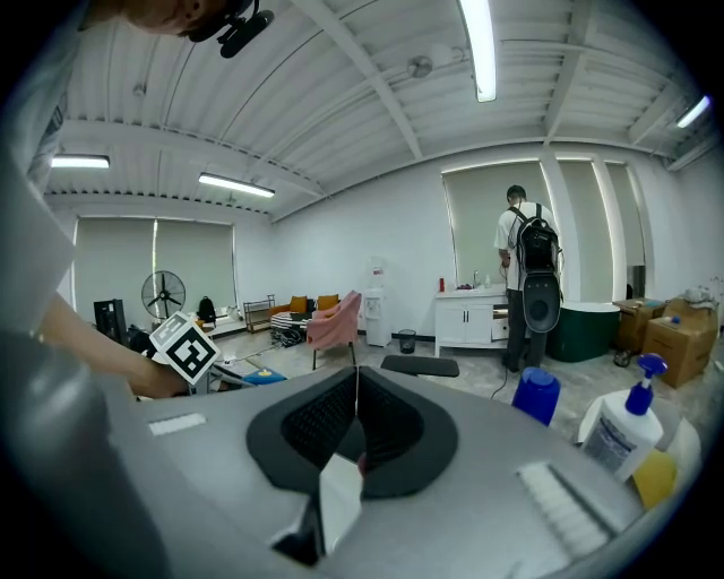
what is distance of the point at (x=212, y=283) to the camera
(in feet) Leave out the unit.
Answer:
9.4
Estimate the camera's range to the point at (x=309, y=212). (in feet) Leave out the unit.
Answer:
10.8
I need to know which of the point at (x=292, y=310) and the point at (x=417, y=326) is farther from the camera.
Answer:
point at (x=292, y=310)
